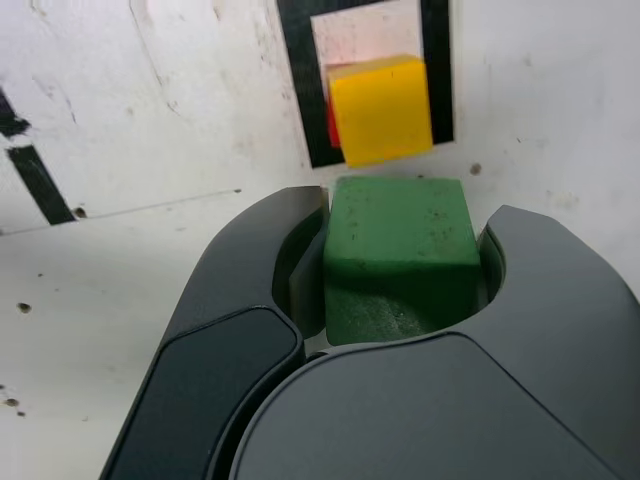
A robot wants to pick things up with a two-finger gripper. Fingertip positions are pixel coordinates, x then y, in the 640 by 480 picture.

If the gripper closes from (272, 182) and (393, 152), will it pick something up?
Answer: No

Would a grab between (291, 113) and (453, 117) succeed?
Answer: Yes

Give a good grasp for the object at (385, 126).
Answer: [[312, 125], [433, 92]]

